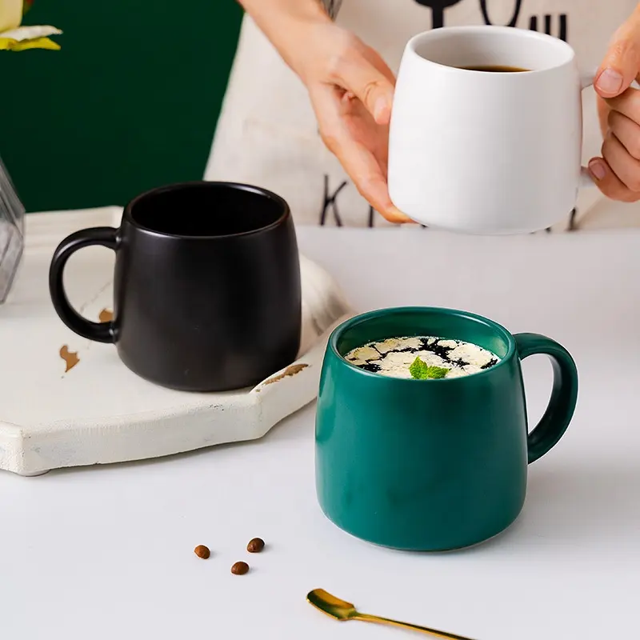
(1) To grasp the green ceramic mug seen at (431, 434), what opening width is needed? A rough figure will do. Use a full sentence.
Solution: The real-world width of the green ceramic mug seen at (431, 434) is close to 12 cm.
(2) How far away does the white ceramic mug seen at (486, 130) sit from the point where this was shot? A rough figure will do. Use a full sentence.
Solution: The distance between the lens and the white ceramic mug seen at (486, 130) is 78 cm.
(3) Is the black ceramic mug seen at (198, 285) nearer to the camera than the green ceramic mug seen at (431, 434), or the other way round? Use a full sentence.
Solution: Depth-wise, of the green ceramic mug seen at (431, 434) and the black ceramic mug seen at (198, 285), the nearer is the green ceramic mug.
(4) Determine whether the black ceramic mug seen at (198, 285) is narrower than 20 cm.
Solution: Yes.
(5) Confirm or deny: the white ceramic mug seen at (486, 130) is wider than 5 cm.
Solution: Yes.
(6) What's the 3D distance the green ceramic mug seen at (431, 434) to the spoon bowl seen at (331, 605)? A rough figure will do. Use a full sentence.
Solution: The direct distance between the green ceramic mug seen at (431, 434) and the spoon bowl seen at (331, 605) works out to 9 cm.
